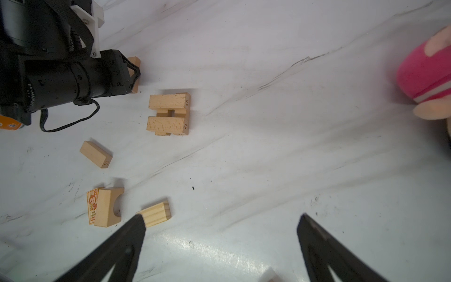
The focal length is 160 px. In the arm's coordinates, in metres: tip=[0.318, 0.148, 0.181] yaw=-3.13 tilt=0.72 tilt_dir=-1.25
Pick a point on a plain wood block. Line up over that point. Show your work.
Plain wood block: at (99, 157)
Going straight down, the gripper lands at: (245, 189)
Offset right in the image ≈ -0.295 m
Offset up in the image ≈ 0.054 m
Image right, in the arm's axes = (cos(yaw), sin(yaw)) = (cos(-3.13), sin(-3.13)) = (-1.000, -0.012)
Image up, in the arm's axes = (-sin(yaw), cos(yaw)) = (0.012, -1.000)
Move = offset right × image right + offset up × image up = -0.295 × (-1.000, -0.012) + 0.054 × (0.012, -1.000) = (0.296, -0.050) m
Goal = tip + move = (0.318, 0.148) + (0.296, -0.050) = (0.614, 0.098) m
Length of the move = √(0.296² + (-0.050)²) = 0.300 m
Already lined up (within 0.02 m)? 0.300 ≥ 0.02, so no
